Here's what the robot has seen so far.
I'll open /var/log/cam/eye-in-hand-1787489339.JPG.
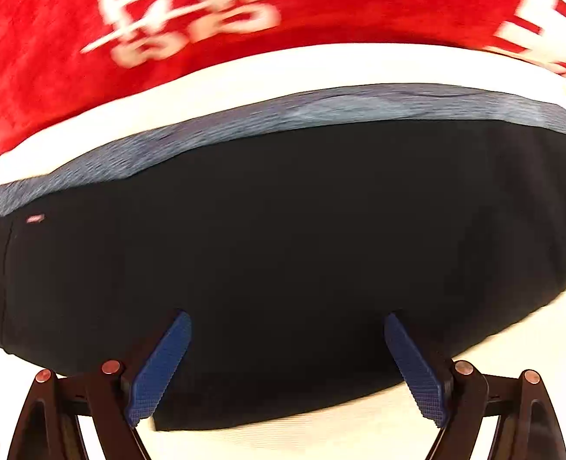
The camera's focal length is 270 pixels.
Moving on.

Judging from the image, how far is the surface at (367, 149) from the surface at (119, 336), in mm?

241

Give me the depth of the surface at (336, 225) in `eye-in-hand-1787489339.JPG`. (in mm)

172

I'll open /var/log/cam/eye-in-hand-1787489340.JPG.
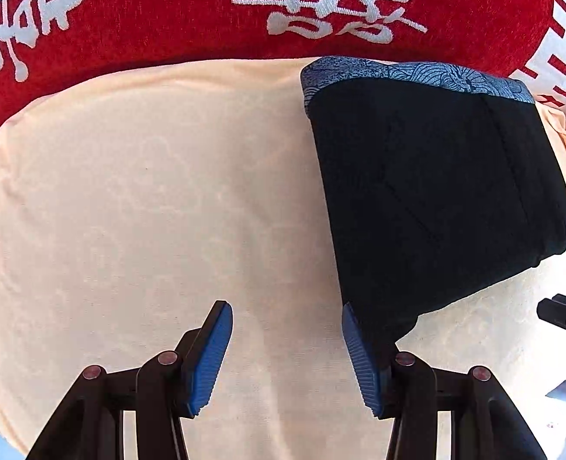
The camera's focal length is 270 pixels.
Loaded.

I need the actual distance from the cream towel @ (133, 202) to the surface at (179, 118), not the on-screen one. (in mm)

89

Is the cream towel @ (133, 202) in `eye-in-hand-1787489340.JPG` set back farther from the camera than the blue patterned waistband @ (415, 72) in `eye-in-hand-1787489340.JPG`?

yes

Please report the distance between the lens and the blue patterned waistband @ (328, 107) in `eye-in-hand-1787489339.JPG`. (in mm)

181

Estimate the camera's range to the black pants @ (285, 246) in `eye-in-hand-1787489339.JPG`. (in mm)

175

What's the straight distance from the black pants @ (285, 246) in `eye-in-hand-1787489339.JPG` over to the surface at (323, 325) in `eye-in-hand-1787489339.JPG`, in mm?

57

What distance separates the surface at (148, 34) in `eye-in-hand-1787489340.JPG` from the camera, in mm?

182

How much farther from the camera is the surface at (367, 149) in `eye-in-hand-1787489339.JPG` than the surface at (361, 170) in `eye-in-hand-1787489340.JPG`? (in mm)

31

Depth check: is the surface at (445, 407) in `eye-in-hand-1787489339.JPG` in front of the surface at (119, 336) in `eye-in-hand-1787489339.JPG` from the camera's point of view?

yes

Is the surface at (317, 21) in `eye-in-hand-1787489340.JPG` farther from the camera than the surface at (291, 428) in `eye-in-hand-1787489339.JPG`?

yes

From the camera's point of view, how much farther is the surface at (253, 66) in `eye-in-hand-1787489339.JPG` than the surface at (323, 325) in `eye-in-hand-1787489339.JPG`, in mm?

29

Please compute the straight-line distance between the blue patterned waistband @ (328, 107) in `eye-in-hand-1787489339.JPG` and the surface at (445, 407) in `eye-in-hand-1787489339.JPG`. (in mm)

190

